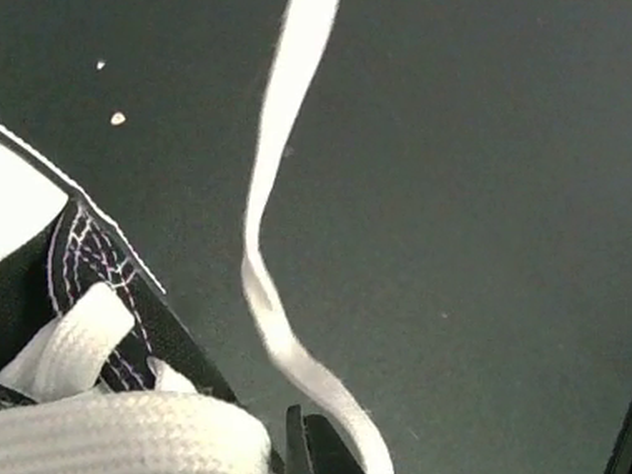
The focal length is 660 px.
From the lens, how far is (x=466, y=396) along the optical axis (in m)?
0.245

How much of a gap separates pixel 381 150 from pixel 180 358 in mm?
144

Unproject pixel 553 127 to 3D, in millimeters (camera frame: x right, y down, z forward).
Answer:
(120, -56, 341)

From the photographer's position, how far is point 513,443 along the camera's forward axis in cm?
25.4

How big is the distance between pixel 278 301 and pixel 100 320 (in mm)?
93

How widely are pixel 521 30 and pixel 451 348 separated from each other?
19.1 centimetres

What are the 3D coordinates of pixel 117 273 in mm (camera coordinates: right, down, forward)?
(-42, 8, 134)

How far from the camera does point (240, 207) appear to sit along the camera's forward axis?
0.676 ft

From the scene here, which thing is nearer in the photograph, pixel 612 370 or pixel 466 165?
pixel 466 165

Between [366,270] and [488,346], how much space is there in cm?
6.5

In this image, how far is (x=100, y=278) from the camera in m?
0.129

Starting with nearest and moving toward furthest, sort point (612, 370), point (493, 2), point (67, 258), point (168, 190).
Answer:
point (67, 258)
point (168, 190)
point (612, 370)
point (493, 2)

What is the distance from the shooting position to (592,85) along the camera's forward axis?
0.383m

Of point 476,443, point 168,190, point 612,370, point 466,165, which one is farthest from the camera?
point 612,370

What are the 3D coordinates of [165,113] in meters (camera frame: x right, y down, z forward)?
(-0.047, -0.038, 0.198)

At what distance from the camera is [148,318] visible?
133 millimetres

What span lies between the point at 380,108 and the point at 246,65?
6.2 centimetres

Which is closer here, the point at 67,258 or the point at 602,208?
the point at 67,258

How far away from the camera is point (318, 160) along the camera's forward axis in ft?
0.764

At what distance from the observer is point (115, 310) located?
0.119 metres

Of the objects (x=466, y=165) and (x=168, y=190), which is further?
(x=466, y=165)

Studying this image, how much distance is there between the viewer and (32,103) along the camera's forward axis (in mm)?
172
